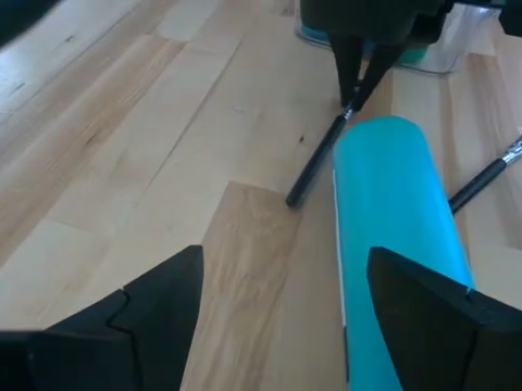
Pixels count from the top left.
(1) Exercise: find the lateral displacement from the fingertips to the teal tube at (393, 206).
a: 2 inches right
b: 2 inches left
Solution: a
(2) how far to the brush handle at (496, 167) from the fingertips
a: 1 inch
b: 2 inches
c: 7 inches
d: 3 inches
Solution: c
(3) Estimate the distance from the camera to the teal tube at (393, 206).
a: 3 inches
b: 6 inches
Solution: b
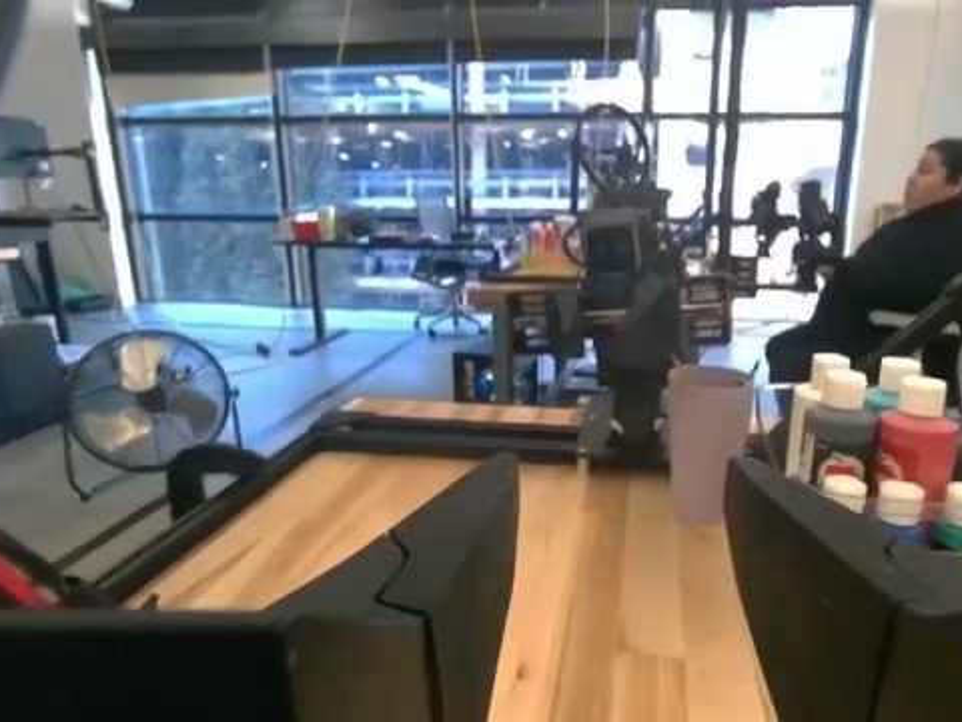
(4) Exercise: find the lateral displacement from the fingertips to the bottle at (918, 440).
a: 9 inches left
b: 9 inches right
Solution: b
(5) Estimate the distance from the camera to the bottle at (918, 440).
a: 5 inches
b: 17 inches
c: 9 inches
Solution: b
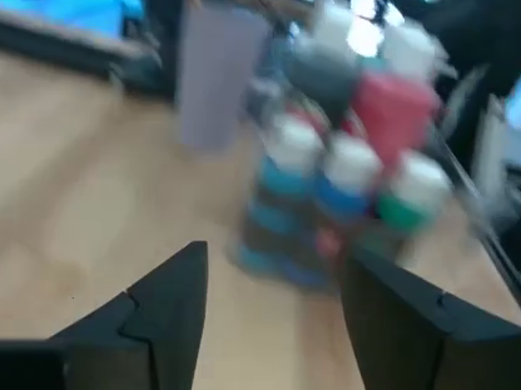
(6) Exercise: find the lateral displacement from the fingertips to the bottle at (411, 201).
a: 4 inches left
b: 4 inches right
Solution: b
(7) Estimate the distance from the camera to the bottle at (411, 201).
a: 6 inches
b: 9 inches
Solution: b
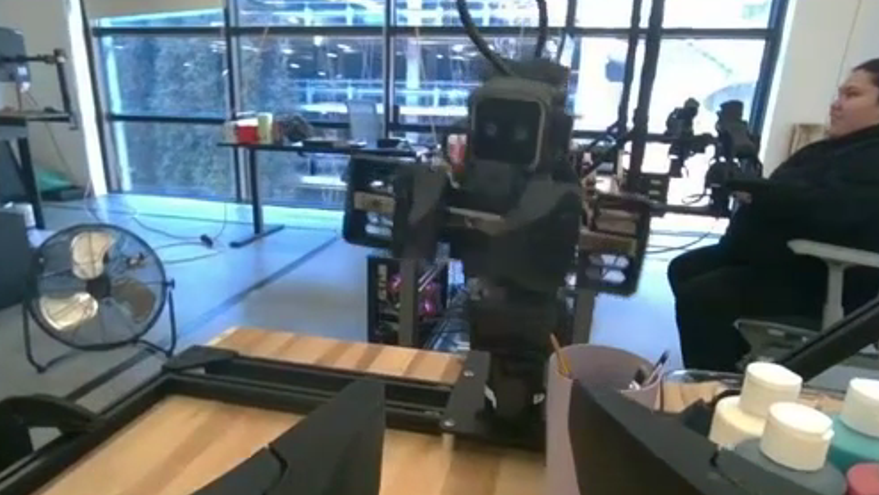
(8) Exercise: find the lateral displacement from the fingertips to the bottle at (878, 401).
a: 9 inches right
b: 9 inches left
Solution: a
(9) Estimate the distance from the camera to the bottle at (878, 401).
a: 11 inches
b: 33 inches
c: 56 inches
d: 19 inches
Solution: a
